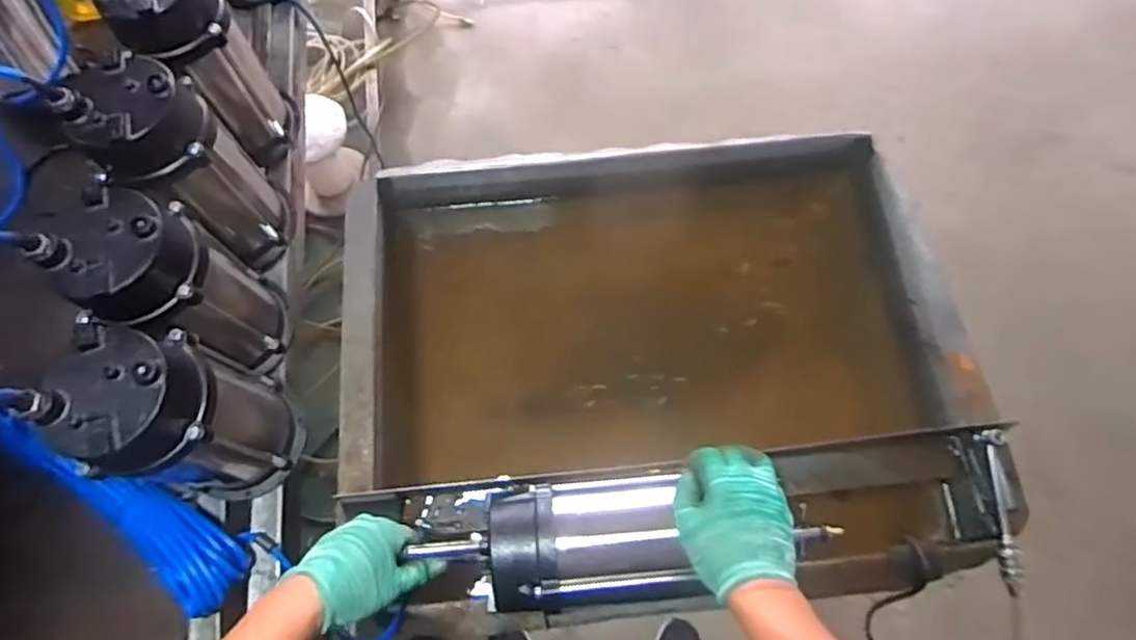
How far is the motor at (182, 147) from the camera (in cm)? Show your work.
Opposite edges: (65, 78), (283, 253)
Physical size ≈ 31.9 cm
Size in the image = √((283 - 65)² + (253 - 78)²) = 280 px
Focal length ≈ 660 px
Depth = focal length · physical size / size in the image = 660 · 31.9 / 280 = 75.2 cm
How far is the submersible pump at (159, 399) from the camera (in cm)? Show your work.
Opposite edges: (18, 390), (304, 443)
Physical size ≈ 28.7 cm
Size in the image = √((304 - 18)² + (443 - 390)²) = 291 px
Depth = focal length · physical size / size in the image = 660 · 28.7 / 291 = 65.1 cm
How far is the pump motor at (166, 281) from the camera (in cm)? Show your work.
Opposite edges: (27, 220), (285, 344)
Physical size ≈ 30.6 cm
Size in the image = √((285 - 27)² + (344 - 220)²) = 286 px
Depth = focal length · physical size / size in the image = 660 · 30.6 / 286 = 70.6 cm
